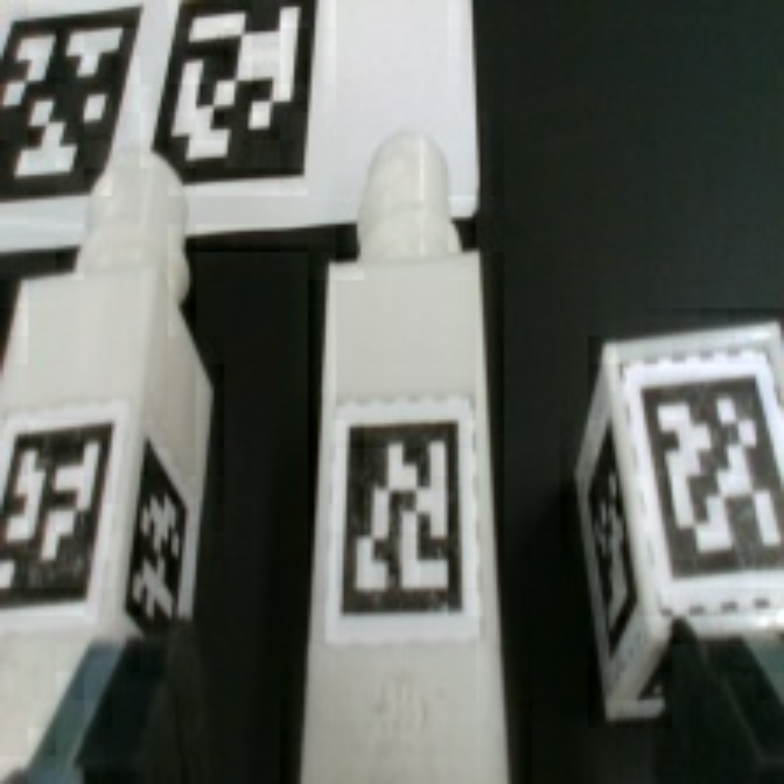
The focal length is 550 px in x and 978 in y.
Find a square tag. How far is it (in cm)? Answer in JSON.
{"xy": [404, 558], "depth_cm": 9.1}
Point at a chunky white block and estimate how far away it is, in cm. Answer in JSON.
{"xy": [680, 463], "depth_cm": 9.2}
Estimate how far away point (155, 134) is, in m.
0.170
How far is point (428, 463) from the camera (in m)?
0.096
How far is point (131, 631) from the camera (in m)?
0.099
